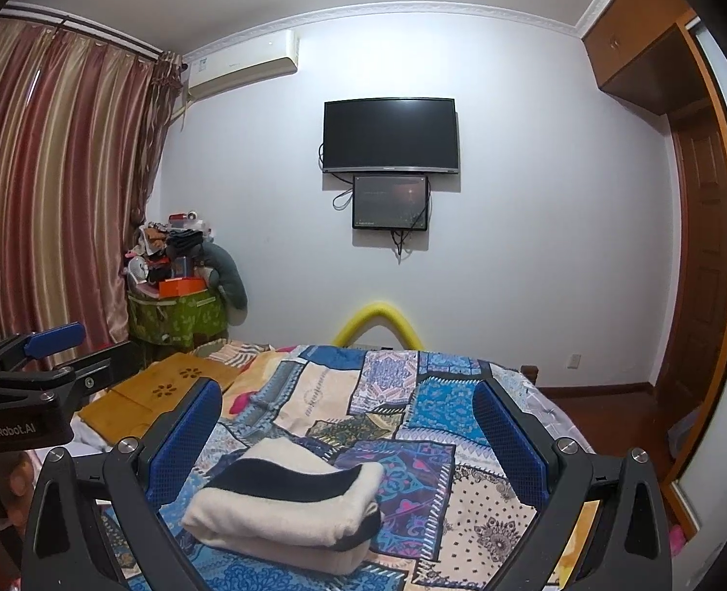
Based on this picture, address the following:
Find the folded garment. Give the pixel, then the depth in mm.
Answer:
(286, 506), 247 mm

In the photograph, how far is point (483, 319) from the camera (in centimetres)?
160.5

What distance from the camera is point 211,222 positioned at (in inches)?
71.01

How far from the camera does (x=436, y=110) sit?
1.362 meters

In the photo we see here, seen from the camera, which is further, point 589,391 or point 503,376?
point 589,391

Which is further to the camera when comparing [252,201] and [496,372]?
[252,201]

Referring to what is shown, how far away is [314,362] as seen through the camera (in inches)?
35.91

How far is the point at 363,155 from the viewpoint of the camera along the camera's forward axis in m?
1.485

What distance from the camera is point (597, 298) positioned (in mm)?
1442

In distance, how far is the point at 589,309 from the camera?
1.465 meters

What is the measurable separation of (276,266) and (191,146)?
45.84 inches

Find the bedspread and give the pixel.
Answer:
(451,404)

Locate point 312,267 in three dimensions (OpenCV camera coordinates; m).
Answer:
(-0.293, -0.166, 1.728)

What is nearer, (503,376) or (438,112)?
(503,376)

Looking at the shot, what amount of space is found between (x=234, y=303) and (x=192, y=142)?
49.38 inches

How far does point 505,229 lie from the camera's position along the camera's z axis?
1.491 m

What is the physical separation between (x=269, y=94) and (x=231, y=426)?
1912 millimetres

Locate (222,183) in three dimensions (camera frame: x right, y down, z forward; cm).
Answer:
(-92.8, -75.0, 173.8)

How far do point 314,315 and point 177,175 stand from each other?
4.877 ft
